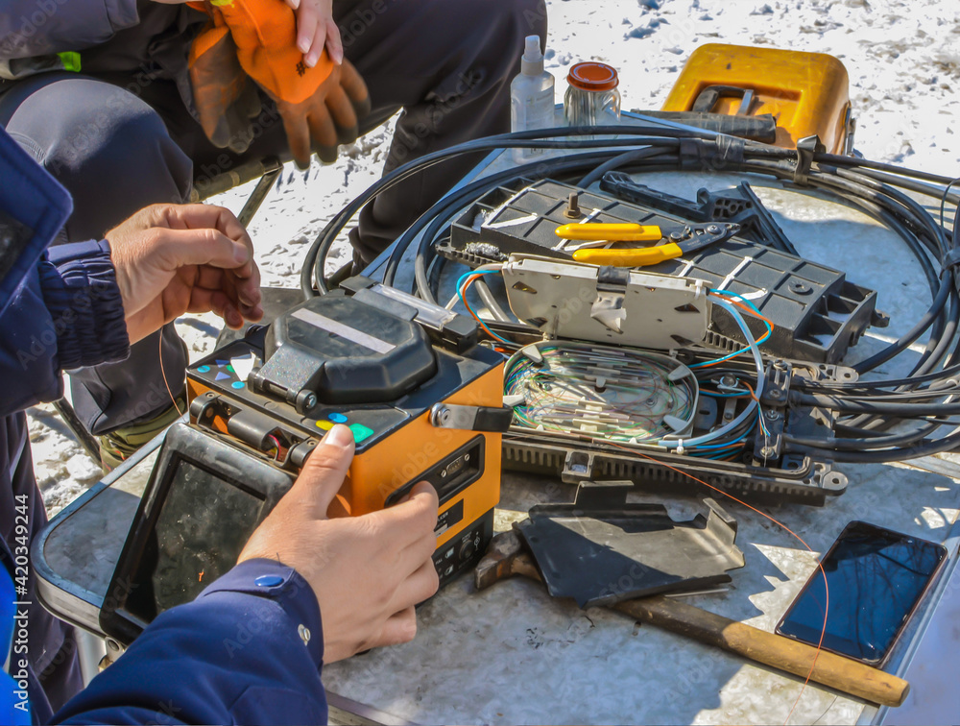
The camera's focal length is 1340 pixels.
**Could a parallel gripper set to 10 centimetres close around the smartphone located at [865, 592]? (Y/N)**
Y.

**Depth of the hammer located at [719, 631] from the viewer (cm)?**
91 centimetres.

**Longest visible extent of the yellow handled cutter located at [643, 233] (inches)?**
Estimated 6 inches.

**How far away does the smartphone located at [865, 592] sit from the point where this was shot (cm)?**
It's 94 centimetres away.

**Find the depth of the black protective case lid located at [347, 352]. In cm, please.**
About 88 centimetres from the camera.

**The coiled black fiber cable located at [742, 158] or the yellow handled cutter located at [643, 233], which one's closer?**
The yellow handled cutter is closest.

